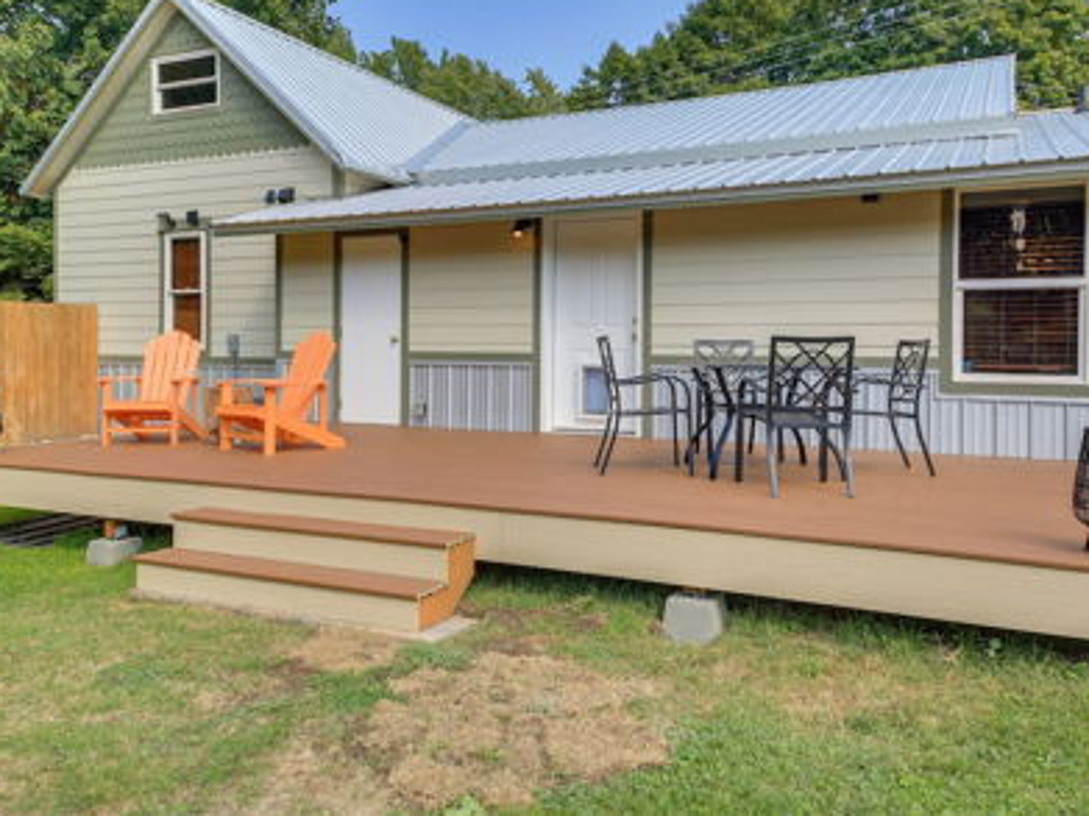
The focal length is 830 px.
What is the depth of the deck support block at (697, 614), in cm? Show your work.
Endpoints: (661, 617), (726, 617)
Physical size ~ 26.5 cm
Size in the image = 726 - 661 = 65 px
Distance from the camera = focal length * physical size / size in the image = 830 * 26.5 / 65 = 338.4 cm
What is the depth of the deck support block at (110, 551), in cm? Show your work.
Endpoints: (85, 552), (140, 550)
Physical size ~ 31.9 cm
Size in the image = sqrt((140 - 85)**2 + (552 - 550)**2) = 55 px
Distance from the camera = focal length * physical size / size in the image = 830 * 31.9 / 55 = 481.4 cm
